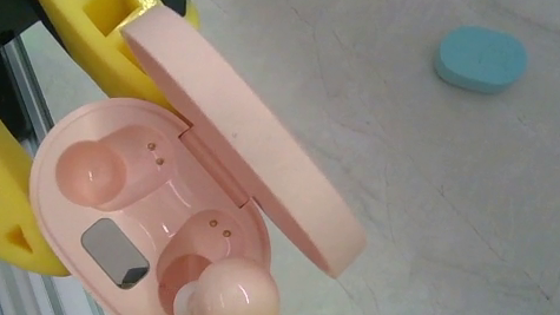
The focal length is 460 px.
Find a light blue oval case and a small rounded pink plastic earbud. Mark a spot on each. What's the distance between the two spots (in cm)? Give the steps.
Light blue oval case: at (478, 58), depth ~ 33.0 cm
Small rounded pink plastic earbud: at (231, 304), depth ~ 7.7 cm
Gap in the image plane ~ 20.8 cm
Depth gap = 33.0 - 7.7 = 25.3 cm
Distance = sqrt(gap in the image plane**2 + depth gap**2) = sqrt(20.8**2 + 25.3**2) = 32.8 cm
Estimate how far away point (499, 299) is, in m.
0.32
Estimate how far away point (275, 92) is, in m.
0.38
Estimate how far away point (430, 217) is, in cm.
33.7
